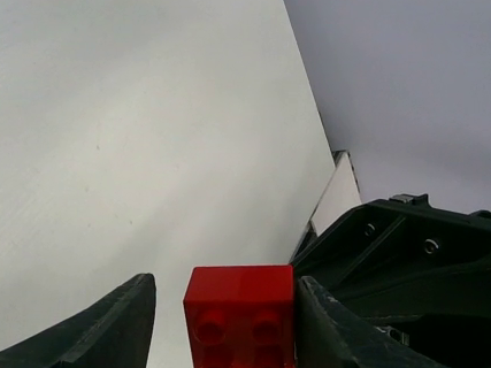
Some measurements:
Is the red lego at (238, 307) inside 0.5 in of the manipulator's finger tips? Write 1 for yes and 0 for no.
0
